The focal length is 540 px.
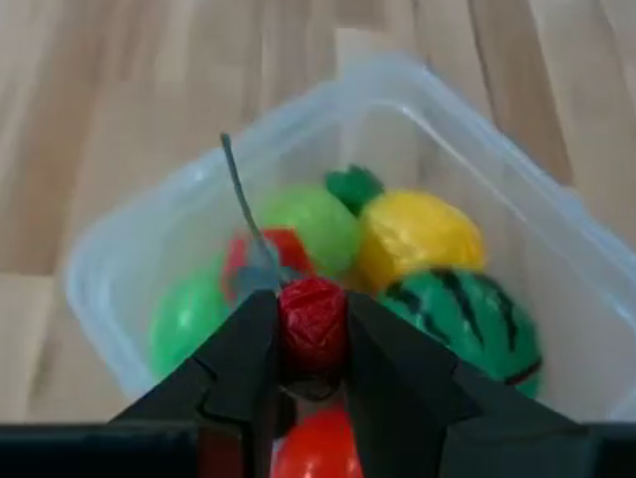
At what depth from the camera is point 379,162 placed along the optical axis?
0.296m

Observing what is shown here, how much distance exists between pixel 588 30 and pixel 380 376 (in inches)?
15.01

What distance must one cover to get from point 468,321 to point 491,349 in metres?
0.011

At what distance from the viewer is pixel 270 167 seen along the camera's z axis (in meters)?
0.283

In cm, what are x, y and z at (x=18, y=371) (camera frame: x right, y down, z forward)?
(-12.9, 5.7, 22.0)

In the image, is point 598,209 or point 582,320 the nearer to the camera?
point 582,320

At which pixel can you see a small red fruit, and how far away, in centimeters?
(313,320), 9.5 centimeters

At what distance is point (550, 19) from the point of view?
375 millimetres

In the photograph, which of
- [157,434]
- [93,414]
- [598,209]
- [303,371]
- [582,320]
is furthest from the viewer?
[598,209]

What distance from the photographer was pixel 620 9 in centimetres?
39.2

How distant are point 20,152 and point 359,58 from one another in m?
0.200

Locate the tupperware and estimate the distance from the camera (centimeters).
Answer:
[595,237], 25.3 centimeters

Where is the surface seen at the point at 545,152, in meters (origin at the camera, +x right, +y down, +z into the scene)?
(0.130, -0.050, 0.320)

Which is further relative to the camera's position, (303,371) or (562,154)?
(562,154)

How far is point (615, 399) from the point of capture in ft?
0.860

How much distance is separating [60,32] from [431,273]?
0.839ft

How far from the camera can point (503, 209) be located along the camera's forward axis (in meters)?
0.298

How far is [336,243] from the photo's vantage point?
212 millimetres

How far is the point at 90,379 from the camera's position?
0.738 ft
